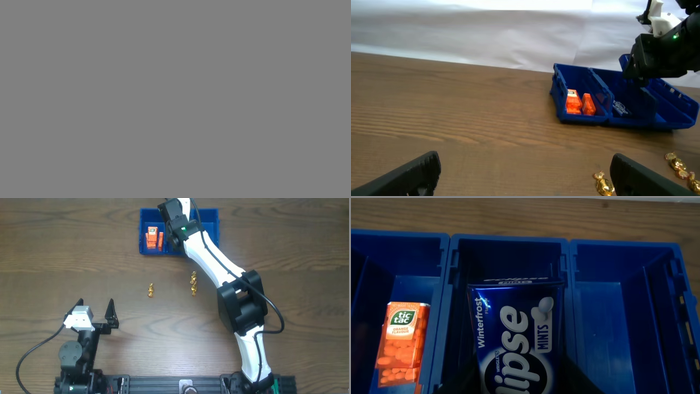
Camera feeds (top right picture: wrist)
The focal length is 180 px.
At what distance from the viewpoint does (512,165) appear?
291 millimetres

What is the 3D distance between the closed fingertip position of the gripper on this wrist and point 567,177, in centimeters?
22.1

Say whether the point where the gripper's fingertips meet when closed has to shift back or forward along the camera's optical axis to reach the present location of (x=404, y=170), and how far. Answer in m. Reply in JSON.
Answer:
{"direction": "back", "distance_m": 0.021}

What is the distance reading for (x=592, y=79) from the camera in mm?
459

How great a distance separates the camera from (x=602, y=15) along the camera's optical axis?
1.795 feet

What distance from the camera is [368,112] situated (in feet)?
1.172

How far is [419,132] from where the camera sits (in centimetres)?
32.6

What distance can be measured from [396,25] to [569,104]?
1.919ft

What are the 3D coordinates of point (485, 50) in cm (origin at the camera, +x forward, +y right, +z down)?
(60.4, -12.4, -16.7)

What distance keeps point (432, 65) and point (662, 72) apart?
1.997 feet

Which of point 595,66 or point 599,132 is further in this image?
point 595,66

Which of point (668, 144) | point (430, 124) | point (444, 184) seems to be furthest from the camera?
point (668, 144)

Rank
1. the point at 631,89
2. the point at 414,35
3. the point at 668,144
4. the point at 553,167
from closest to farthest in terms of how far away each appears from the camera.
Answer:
the point at 553,167, the point at 668,144, the point at 631,89, the point at 414,35

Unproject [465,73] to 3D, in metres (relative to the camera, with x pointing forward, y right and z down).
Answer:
(0.556, -0.177, -0.078)

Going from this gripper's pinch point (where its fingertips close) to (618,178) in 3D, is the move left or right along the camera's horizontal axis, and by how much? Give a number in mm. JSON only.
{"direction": "right", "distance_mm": 46}

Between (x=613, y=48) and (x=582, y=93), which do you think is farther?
(x=613, y=48)

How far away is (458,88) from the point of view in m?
0.476

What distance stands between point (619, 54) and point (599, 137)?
0.373 metres

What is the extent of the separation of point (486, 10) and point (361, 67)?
40.3 centimetres

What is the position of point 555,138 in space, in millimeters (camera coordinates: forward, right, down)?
(358, 69, 81)

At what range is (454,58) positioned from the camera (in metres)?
0.618

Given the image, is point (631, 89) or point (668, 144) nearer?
point (668, 144)

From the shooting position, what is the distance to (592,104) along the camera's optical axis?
1.386ft

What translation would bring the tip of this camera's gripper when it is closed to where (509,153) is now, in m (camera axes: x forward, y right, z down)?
(0.216, -0.021, 0.061)

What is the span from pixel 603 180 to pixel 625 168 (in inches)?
9.30

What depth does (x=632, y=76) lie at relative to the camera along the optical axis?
36.7 centimetres

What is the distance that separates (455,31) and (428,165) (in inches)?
22.37
